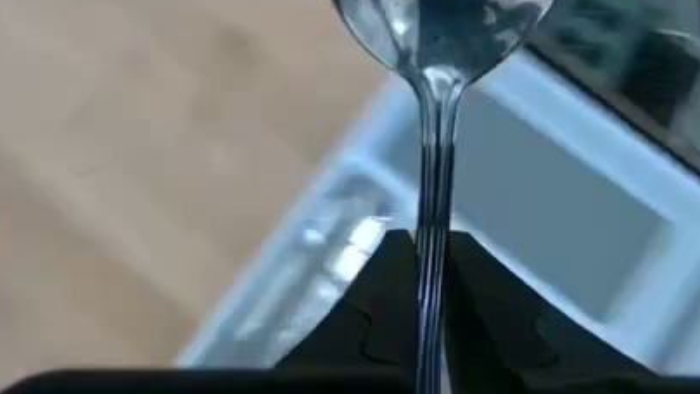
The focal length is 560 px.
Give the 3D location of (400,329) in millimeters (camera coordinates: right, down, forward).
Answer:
(6, 16, 68)

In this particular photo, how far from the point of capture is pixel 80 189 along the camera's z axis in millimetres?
428

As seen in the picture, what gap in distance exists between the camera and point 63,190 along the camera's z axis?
0.428m

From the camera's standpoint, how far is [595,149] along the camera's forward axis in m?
0.400

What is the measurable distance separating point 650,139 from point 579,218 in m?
0.077

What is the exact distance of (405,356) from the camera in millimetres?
63

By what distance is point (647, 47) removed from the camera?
0.410 m

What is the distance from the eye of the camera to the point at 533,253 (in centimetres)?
41.0

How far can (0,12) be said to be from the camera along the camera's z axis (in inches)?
17.23

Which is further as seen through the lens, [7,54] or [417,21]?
[7,54]

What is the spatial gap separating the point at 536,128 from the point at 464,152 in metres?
0.058

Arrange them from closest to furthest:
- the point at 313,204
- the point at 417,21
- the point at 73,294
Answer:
the point at 417,21
the point at 313,204
the point at 73,294

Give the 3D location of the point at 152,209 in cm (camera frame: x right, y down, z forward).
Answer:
(-14.6, 0.9, 42.5)

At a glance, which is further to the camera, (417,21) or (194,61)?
(194,61)

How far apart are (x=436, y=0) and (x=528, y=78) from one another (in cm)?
32.6

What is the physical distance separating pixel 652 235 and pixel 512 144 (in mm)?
123

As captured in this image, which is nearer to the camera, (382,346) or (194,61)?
(382,346)

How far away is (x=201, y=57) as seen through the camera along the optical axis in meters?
0.430

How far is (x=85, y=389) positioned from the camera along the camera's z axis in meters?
0.036

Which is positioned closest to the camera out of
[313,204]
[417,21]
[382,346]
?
[382,346]

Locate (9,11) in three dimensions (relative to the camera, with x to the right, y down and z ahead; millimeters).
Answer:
(-267, -146, 437)

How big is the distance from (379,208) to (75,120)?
0.241m

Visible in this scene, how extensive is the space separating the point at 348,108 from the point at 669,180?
23.5 centimetres
